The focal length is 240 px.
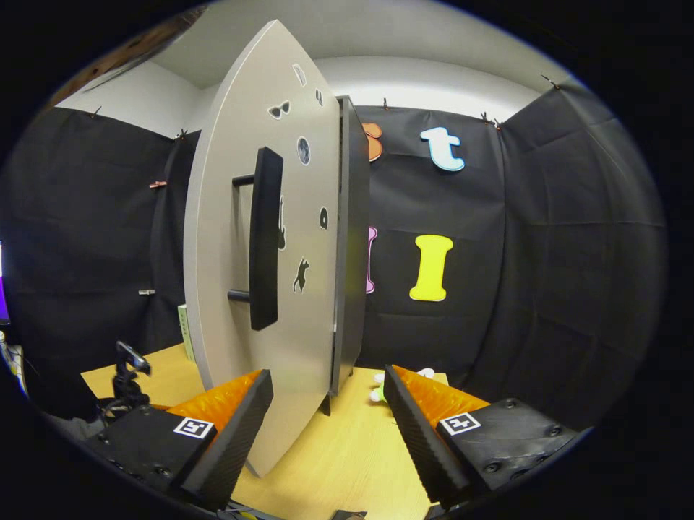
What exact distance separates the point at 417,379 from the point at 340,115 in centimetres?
55.1

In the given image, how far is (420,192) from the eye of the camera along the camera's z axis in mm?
856

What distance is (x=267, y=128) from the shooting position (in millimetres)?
179

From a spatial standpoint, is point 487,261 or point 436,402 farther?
point 487,261

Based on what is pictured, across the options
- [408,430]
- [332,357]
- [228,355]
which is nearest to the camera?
[408,430]

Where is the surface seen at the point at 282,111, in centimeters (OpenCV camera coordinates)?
(-6.6, -18.6, 19.9)

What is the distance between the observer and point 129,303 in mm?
770

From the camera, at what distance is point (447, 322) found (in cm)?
89.0

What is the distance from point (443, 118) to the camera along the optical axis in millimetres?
818

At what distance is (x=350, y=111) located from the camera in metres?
0.439

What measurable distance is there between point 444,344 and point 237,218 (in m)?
1.011

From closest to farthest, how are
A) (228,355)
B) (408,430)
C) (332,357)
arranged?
(408,430), (228,355), (332,357)

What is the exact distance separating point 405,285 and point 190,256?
0.850 metres

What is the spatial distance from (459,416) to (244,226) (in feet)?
0.621

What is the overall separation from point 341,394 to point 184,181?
133.2cm

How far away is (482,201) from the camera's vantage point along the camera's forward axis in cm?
82.6

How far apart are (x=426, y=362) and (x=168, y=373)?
1088 mm

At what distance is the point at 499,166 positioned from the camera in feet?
2.618

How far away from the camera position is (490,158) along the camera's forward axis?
79.8 centimetres

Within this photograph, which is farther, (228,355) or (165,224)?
(165,224)

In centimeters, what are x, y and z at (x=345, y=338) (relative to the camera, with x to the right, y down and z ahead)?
(-0.1, 19.2, 47.6)

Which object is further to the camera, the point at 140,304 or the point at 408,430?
the point at 140,304

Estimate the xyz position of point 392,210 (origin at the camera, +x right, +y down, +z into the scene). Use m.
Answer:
(0.178, -0.217, 0.872)
